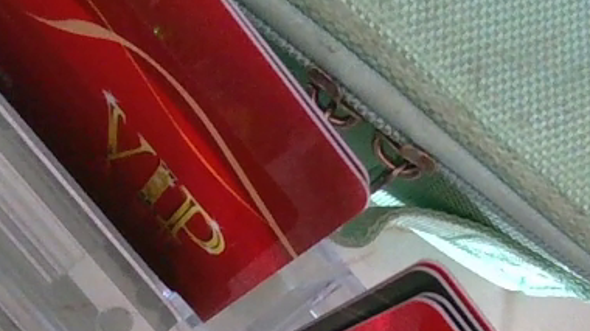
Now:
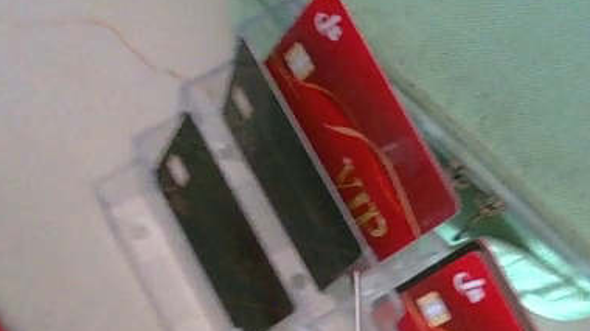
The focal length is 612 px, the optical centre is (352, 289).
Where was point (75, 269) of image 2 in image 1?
out of view
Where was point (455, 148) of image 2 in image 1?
[321, 45]
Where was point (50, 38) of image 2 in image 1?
out of view
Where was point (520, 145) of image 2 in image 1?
[462, 25]
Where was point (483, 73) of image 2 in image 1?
out of view
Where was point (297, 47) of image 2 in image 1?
out of view
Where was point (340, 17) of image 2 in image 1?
out of view
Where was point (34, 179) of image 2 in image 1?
out of view
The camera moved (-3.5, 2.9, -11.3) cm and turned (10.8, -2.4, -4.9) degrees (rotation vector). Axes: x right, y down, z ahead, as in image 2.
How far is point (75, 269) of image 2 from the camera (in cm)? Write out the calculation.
Match in image 1: out of view, so can't triangulate
Depth by eye ≈ 27.8 cm
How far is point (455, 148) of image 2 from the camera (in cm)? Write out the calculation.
Match in image 1: (321, 45)
Lens distortion: small
Without the rotation = (321, 45) rotated by (-10.8, 2.4, 4.9) degrees = (363, 170)
Parallax in x = 363 - 455 = -92 px
Pixels from centre = 363 - 352 = 11 px
Depth = (focal length · move right - pixels from centre · move ahead) / parallax = (612 · (-3.5) - 11 · (-11.3)) / (-92) = (-2142 - (-124.3)) / (-92) = -2017.7 / (-92) = 21.9 cm
